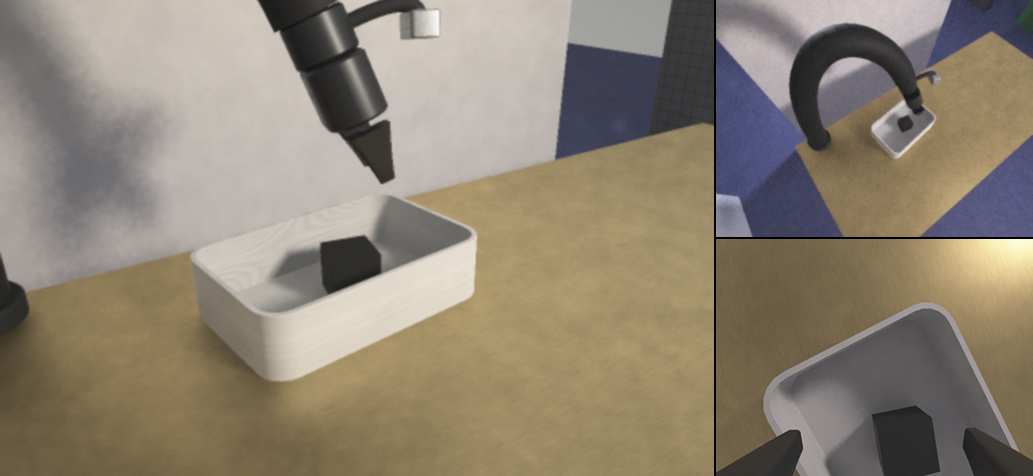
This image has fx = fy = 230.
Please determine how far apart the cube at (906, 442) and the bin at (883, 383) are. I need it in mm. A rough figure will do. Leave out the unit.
62
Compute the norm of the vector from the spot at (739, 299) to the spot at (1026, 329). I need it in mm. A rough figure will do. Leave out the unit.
289
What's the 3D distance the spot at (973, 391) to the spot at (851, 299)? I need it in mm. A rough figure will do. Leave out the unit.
139
